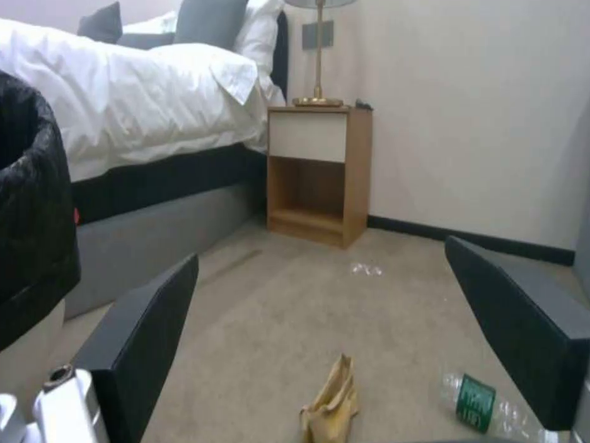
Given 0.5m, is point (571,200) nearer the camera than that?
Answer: No.
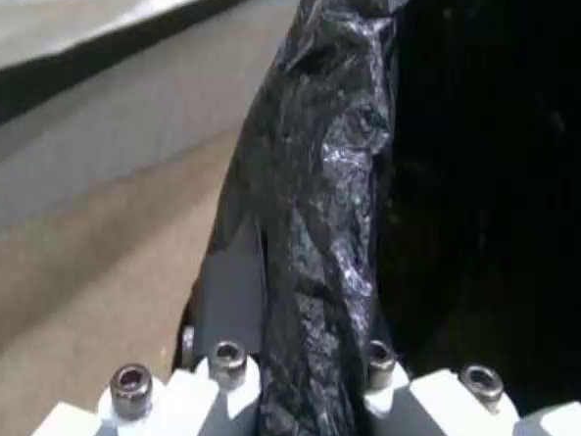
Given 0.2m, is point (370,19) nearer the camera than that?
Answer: Yes.
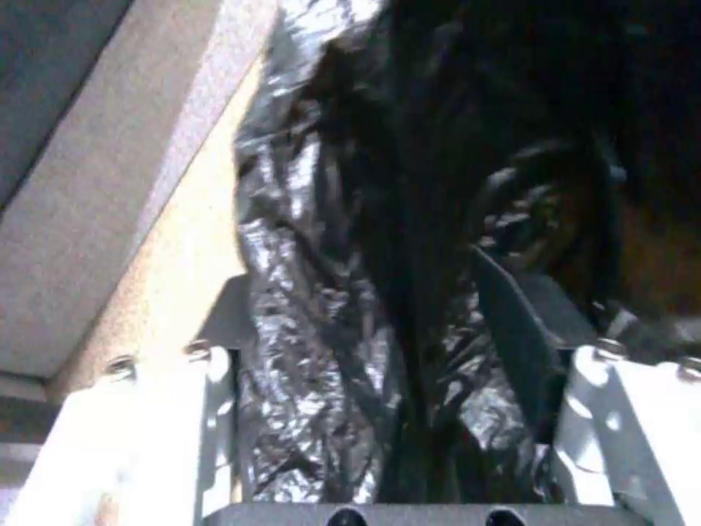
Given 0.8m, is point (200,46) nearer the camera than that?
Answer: Yes.
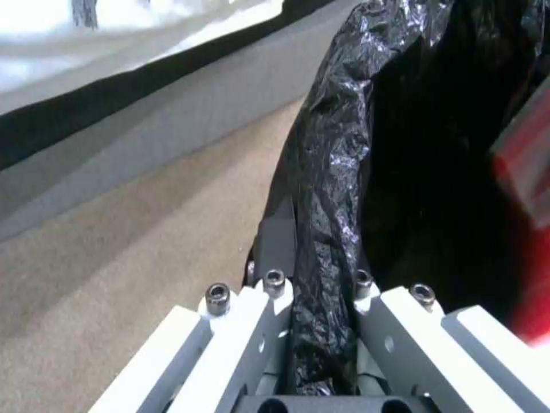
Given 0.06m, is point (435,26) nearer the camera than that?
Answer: No.
